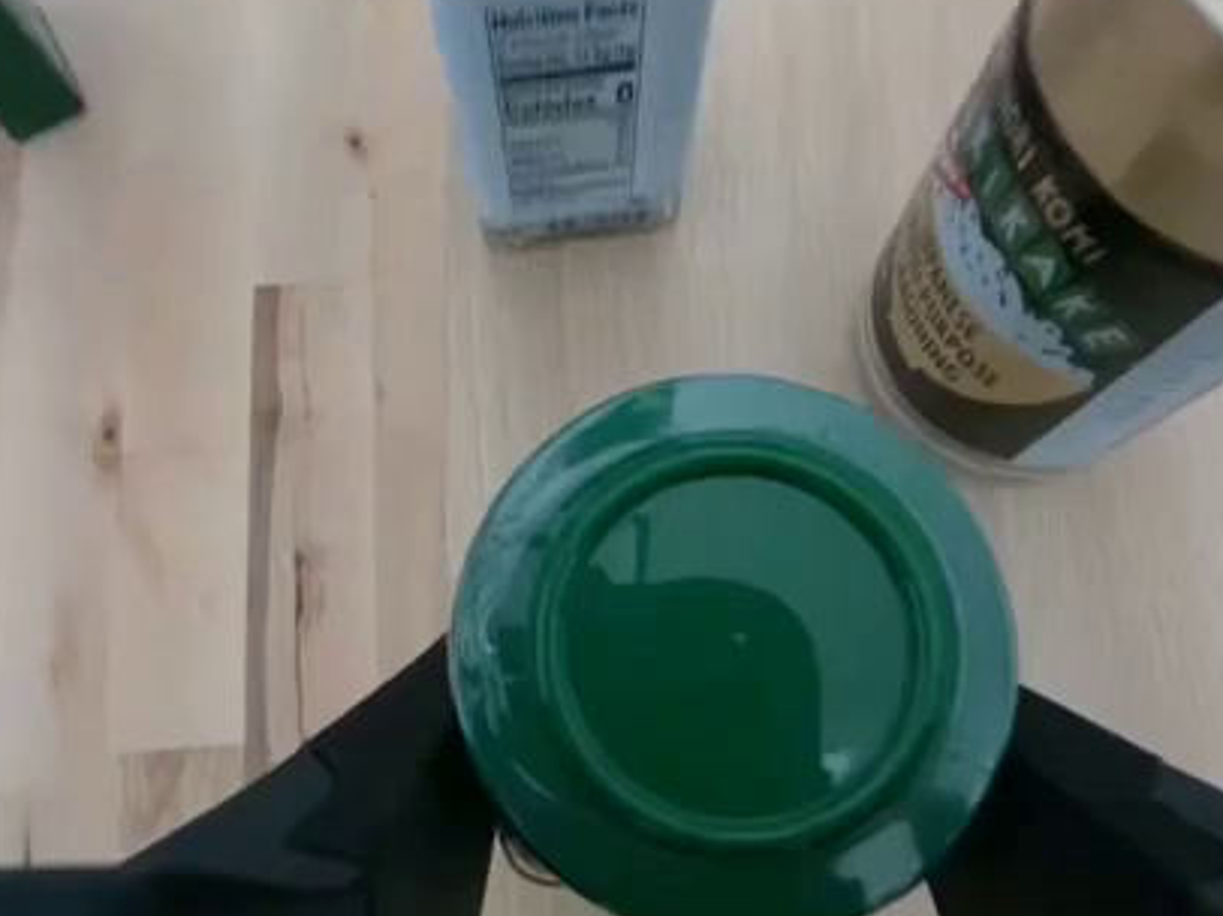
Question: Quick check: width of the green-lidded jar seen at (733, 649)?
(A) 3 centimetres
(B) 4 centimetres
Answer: (B)

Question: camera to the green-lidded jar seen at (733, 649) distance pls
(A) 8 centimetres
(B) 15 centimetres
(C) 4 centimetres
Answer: (A)

